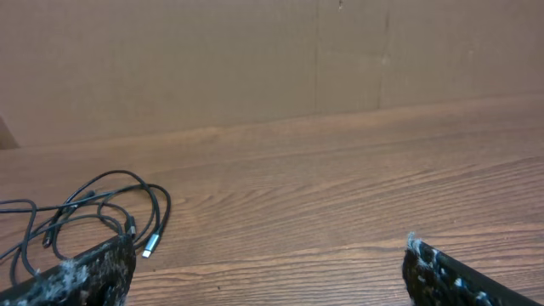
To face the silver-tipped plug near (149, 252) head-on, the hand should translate 0.14 meters to the left and 0.17 meters down.
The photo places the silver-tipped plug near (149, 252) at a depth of 0.31 meters.
